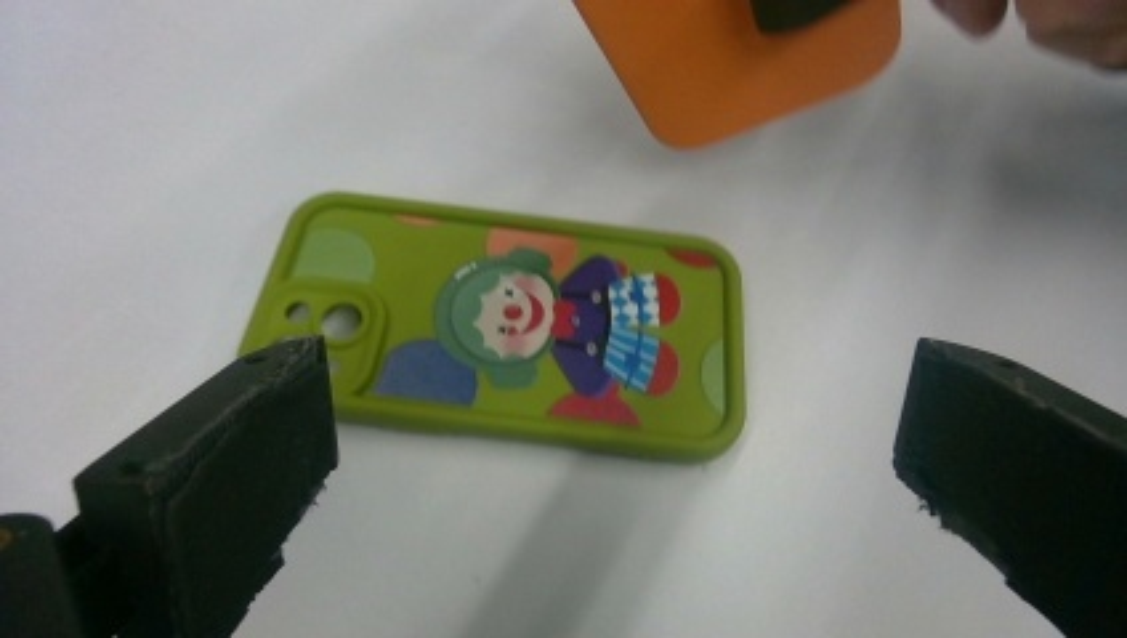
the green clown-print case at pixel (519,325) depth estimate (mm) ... 179
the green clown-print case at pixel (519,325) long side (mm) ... 149
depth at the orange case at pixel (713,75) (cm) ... 17
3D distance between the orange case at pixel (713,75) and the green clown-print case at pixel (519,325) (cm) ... 9
